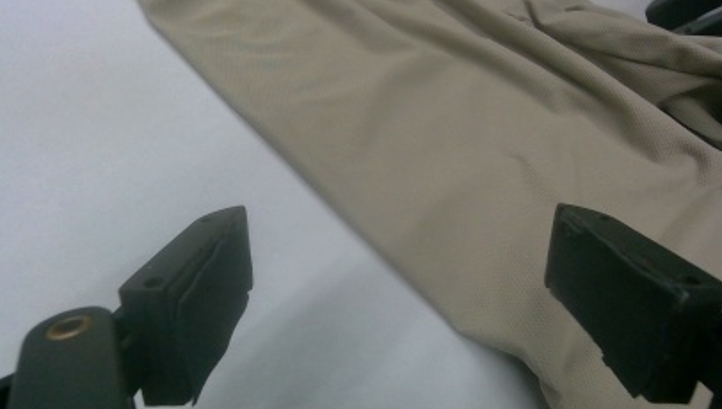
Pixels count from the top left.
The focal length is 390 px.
The range from the camera to the spot at 143,18 is 20.5 cm.
In this image, the depth of the spot at 214,64 is roughly 19.2 cm.
Of the spot at 406,319 and the spot at 299,128, the one sitting further away is the spot at 299,128.
The segment joining the spot at 143,18 and the spot at 70,235 has a length of 12.9 cm.
Along the camera's viewing axis, the spot at 594,192 is 17.6 cm out.
The spot at 47,160 lies at roughly 15.4 cm from the camera.
